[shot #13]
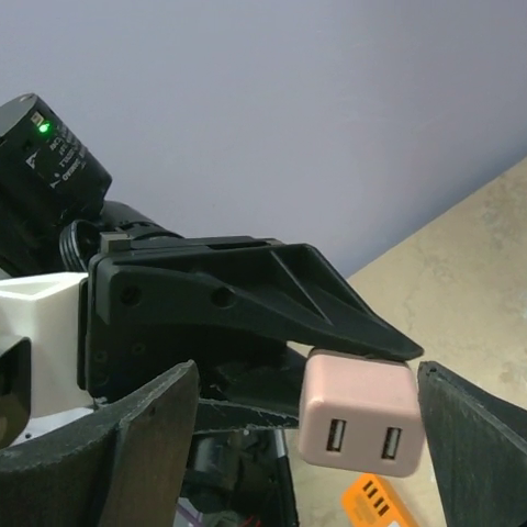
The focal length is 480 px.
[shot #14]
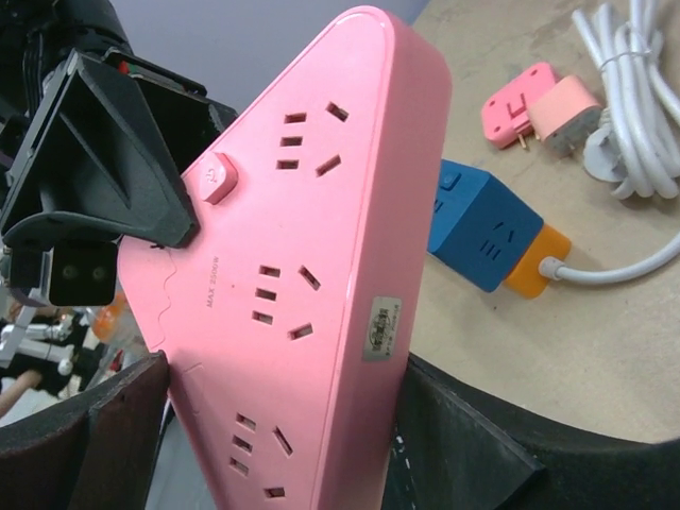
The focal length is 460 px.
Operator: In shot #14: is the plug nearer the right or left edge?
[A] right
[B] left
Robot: [A] right
